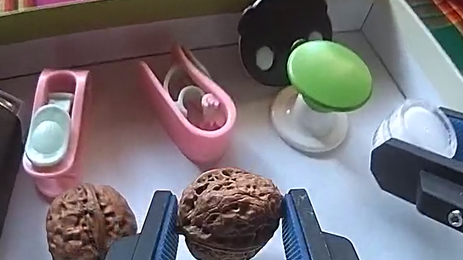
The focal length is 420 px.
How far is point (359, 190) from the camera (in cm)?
15.6
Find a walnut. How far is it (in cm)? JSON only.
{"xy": [231, 209], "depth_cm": 10.6}
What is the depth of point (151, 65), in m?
0.171
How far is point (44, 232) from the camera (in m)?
0.126
